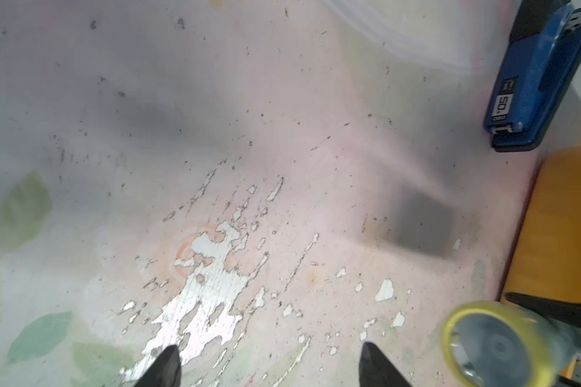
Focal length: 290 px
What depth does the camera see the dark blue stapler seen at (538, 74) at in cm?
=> It's 25.1 cm away.
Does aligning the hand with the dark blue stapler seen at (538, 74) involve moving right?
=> Yes
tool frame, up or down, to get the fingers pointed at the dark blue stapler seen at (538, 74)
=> The gripper should go up.
